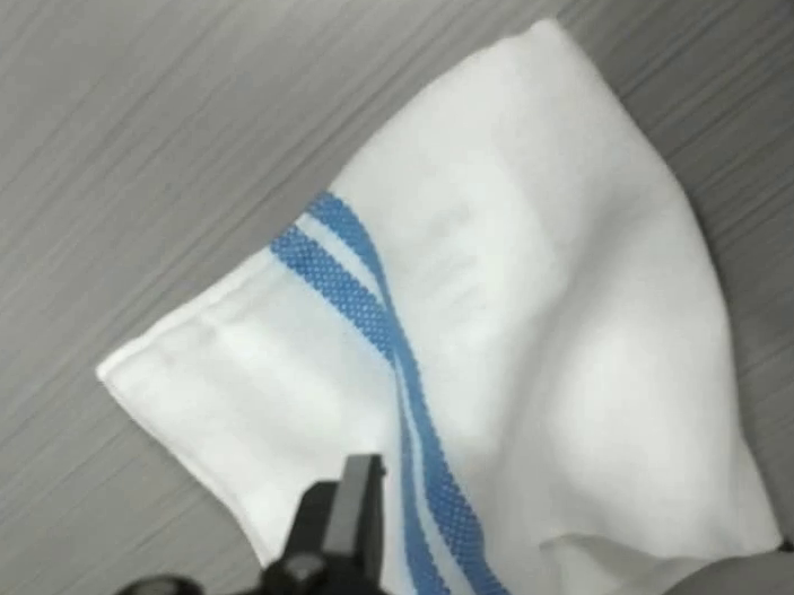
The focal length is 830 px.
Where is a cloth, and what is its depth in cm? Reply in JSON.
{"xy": [467, 330], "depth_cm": 20.5}
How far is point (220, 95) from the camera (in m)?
0.222
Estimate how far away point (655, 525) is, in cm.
21.8
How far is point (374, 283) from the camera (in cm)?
21.6
